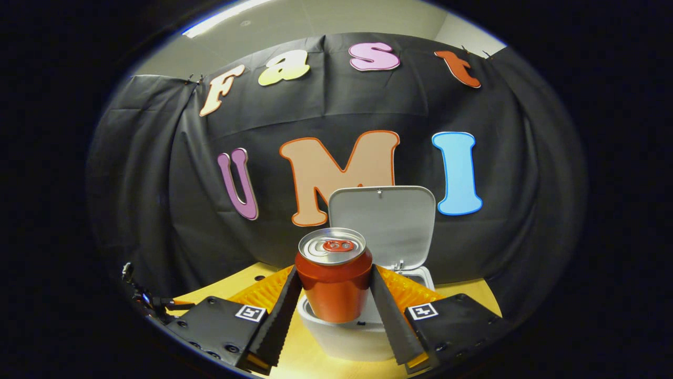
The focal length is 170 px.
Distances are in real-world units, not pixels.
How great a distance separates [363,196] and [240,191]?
49.4cm

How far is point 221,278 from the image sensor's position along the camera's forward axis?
688 millimetres

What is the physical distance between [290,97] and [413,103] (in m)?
0.403

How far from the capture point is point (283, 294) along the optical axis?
0.087 metres

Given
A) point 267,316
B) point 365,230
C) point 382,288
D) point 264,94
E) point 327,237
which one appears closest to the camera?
point 267,316

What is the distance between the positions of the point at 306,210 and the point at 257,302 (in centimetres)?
44.9

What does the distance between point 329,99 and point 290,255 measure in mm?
662

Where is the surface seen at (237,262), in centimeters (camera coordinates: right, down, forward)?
(-53.6, 42.2, 74.0)

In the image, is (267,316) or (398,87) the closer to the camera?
(267,316)

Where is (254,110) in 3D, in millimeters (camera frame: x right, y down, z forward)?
(-302, -351, 498)

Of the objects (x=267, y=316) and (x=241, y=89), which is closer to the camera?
(x=267, y=316)

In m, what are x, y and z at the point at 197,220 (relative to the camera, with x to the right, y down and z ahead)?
(-0.682, 0.146, 0.617)

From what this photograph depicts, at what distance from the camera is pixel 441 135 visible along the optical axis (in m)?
0.424

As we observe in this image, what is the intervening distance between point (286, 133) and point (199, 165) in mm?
504

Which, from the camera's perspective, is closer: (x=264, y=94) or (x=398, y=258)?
(x=398, y=258)

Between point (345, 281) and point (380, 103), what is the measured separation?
0.512 m

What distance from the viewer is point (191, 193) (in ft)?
1.932

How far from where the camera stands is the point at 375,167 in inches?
18.03

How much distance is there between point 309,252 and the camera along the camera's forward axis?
11.7 centimetres

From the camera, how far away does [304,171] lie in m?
0.480

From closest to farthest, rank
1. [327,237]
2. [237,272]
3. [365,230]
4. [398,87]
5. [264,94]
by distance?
[327,237]
[365,230]
[398,87]
[264,94]
[237,272]

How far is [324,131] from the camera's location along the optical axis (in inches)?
18.07

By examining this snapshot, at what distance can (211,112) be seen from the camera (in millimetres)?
540
